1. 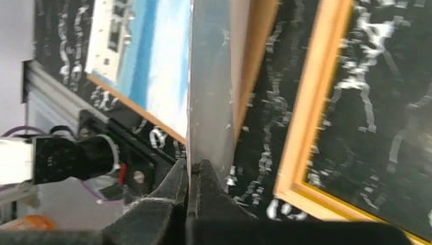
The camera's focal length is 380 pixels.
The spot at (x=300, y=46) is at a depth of 0.369 metres.
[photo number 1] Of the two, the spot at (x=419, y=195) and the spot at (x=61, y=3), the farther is the spot at (x=61, y=3).
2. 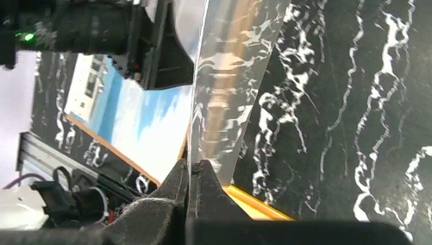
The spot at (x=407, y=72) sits 0.393 metres from the camera.
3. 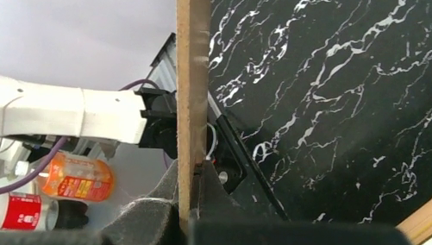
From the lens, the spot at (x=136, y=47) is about 0.808 metres away.
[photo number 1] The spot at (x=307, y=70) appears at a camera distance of 0.350 metres.
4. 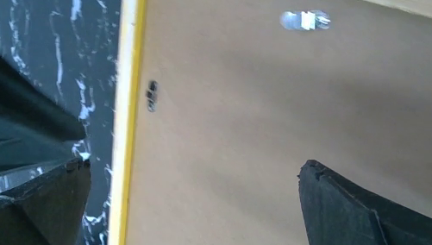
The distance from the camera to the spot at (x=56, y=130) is 0.250 metres.
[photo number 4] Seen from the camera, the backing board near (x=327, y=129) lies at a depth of 0.181 metres.
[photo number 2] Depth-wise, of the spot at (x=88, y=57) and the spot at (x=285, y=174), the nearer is the spot at (x=285, y=174).
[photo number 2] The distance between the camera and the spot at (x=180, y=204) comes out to 0.097 metres.
